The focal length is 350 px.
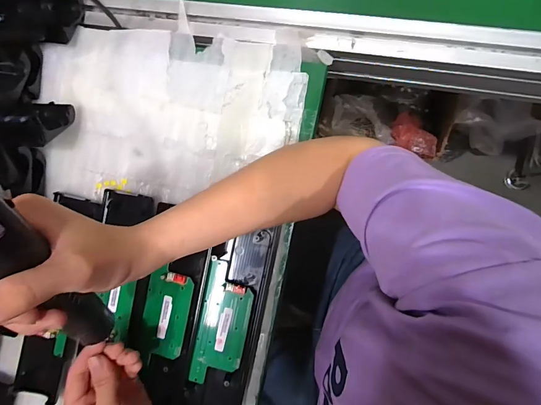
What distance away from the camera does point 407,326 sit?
0.214 m

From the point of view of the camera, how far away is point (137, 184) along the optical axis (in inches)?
16.15

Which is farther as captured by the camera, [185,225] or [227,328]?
[227,328]

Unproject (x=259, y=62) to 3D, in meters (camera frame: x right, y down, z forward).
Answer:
(-0.012, -0.157, 0.385)

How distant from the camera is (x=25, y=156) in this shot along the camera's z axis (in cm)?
39.6

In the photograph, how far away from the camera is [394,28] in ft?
1.260

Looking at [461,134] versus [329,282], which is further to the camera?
[461,134]

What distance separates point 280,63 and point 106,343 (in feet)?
1.123

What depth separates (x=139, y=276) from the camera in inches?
10.00

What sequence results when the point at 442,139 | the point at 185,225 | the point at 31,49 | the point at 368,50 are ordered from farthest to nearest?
the point at 442,139
the point at 31,49
the point at 368,50
the point at 185,225

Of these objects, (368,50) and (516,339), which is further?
(368,50)

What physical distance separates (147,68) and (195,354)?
1.109ft

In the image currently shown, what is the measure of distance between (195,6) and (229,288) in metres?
0.334

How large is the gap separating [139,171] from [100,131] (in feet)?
0.223

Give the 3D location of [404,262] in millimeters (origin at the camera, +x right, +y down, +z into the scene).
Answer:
(88, 39, 228)

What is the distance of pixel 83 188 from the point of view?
0.423 m

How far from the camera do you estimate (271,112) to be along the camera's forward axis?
1.255 feet

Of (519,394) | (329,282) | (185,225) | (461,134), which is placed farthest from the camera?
(461,134)

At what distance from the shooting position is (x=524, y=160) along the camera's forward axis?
3.319ft

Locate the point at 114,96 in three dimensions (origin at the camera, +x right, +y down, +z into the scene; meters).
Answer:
(-0.188, -0.127, 0.415)

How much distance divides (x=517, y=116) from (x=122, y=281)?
1131mm

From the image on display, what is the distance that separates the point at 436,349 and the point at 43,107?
483 millimetres

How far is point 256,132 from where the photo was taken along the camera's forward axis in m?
0.385
